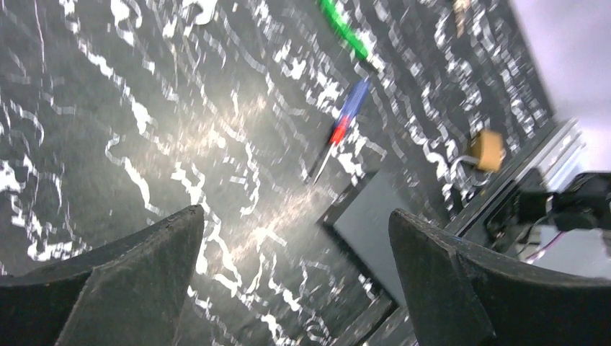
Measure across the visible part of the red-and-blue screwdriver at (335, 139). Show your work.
Real span ≈ 16.1 cm
Opposite edges: (314, 182), (366, 78)
Span in the image = √((366 − 314)² + (182 − 78)²) = 116 px
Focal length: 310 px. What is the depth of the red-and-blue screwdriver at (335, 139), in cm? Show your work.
Depth = focal length × real span ÷ span in the image = 310 × 16.1 ÷ 116 = 43.0 cm
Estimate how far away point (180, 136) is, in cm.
32.8
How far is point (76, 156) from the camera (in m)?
0.286
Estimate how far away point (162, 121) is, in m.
0.321
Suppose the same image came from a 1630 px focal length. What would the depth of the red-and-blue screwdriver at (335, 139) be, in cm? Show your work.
Depth = focal length × real span ÷ span in the image = 1630 × 16.1 ÷ 116 = 226.2 cm
